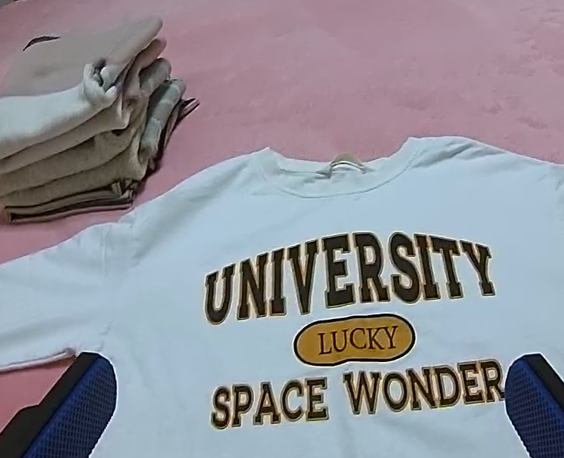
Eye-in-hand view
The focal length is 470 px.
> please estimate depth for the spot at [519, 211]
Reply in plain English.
The range from the camera to the spot at [519, 211] is 0.433m.
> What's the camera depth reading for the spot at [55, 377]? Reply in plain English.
The z-distance from the camera to the spot at [55, 377] is 0.392m.
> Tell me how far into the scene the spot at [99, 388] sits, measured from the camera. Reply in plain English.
The depth at the spot at [99, 388] is 0.103m.
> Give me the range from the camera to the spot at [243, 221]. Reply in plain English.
In this image, the depth of the spot at [243, 221] is roughly 0.484m.
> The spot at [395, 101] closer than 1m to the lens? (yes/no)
yes
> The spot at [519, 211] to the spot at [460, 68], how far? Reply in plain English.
The vector from the spot at [519, 211] to the spot at [460, 68] has a length of 0.303m.
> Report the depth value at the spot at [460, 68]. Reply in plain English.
The spot at [460, 68] is at a depth of 0.635m.
